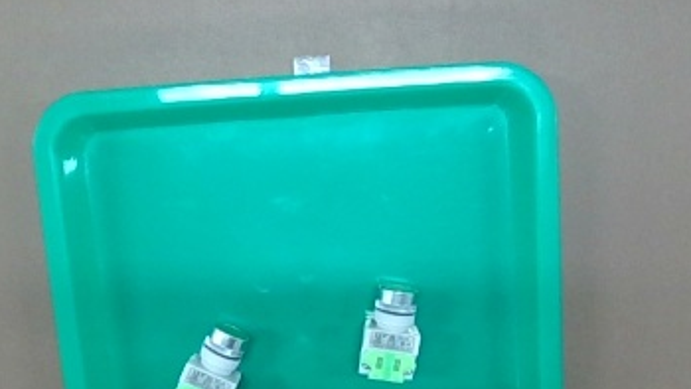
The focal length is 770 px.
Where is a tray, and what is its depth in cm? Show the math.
Position in the image: (289, 220)
Opposite edges: (51, 285), (559, 251)
Apparent size = sqrt((559 - 51)^2 + (285 - 251)^2) = 509 px
Actual size ≈ 33.4 cm
Distance from the camera = focal length * actual size / apparent size = 770 * 33.4 / 509 = 50.5 cm
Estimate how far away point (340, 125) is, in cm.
51.1
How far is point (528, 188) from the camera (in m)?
0.51
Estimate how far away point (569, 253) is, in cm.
52.8
